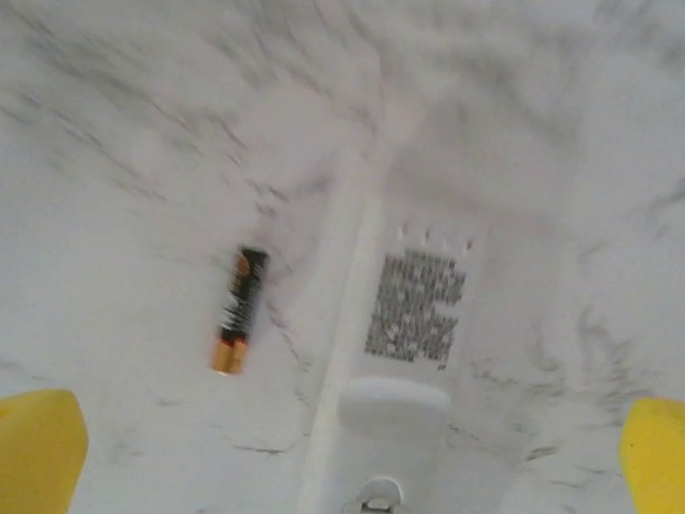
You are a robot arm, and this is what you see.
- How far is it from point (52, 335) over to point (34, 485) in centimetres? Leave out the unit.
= 10.1
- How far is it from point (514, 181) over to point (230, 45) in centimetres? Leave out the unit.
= 12.2
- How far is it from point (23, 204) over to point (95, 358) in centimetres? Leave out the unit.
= 5.4
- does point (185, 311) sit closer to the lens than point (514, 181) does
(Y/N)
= Y.
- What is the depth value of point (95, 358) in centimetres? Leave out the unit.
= 17.7
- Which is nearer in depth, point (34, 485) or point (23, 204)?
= point (34, 485)
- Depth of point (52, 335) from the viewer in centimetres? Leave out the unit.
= 17.3
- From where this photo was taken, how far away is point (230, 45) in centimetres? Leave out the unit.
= 18.4
